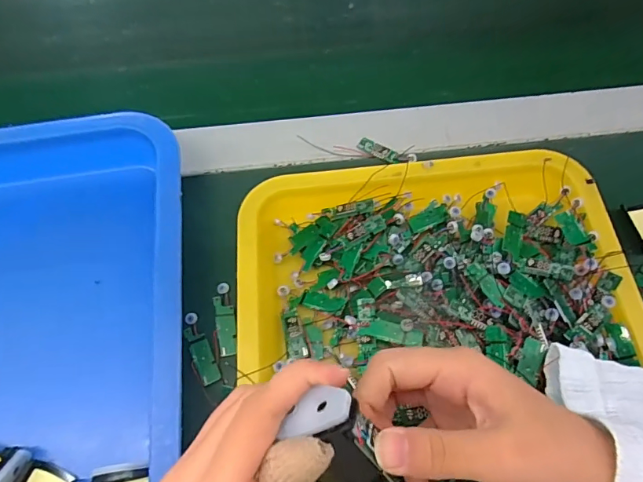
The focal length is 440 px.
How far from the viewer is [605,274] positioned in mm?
281

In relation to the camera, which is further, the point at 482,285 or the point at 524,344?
the point at 482,285

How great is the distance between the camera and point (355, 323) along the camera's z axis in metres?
0.293

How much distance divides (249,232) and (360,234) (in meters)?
0.080

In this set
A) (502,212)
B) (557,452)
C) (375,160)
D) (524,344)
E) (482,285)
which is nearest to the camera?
(557,452)

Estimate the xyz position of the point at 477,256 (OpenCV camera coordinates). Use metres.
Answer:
(0.112, 0.011, 0.312)

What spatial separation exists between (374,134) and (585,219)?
178mm

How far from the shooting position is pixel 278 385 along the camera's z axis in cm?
16.6

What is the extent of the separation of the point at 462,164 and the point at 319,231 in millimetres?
120

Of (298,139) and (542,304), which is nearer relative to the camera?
(542,304)

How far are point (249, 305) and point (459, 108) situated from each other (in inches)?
9.50

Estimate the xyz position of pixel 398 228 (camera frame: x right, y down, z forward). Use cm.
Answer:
(5.7, -1.0, 32.8)

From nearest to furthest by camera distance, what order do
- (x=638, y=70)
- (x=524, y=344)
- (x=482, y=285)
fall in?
(x=524, y=344) < (x=482, y=285) < (x=638, y=70)

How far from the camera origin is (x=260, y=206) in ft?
1.073

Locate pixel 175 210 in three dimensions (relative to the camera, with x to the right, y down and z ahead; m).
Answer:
(-0.102, -0.021, 0.319)

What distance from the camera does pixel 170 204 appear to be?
12.65 inches

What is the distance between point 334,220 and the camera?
13.32 inches

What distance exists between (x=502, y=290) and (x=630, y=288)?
0.271 feet

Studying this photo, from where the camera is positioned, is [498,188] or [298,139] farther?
[298,139]

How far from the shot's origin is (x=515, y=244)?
0.303 m

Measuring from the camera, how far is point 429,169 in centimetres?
33.2

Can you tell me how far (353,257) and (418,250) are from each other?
0.153ft

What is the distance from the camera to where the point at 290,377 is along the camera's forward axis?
16.9 centimetres
